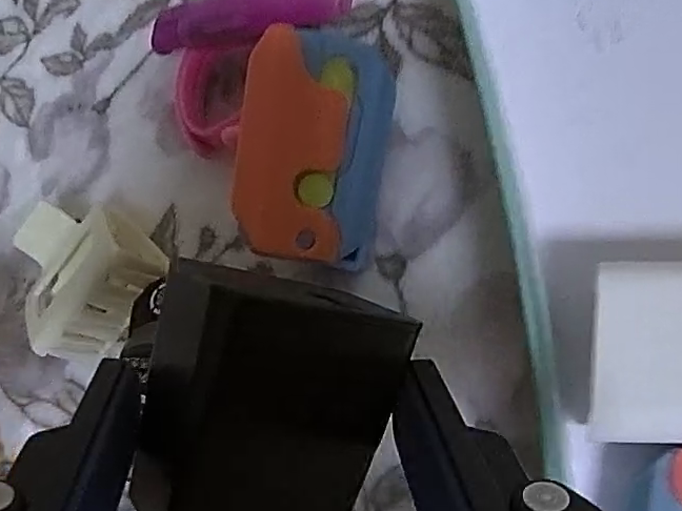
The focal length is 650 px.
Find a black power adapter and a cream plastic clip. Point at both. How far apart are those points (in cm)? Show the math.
Black power adapter: at (264, 410), depth: about 10.2 cm
Cream plastic clip: at (91, 279), depth: about 20.7 cm
Difference in the image plane: about 5.7 cm
Depth difference = 20.7 - 10.2 = 10.5 cm
Total distance = sqrt(difference in the image plane^2 + depth difference^2) = sqrt(5.7^2 + 10.5^2) = 11.9 cm
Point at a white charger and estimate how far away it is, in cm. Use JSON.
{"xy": [680, 352], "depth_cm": 11.6}
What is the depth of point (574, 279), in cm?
15.8
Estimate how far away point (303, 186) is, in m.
0.187
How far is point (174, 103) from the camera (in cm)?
25.5
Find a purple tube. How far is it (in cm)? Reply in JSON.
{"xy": [248, 11], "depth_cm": 21.5}
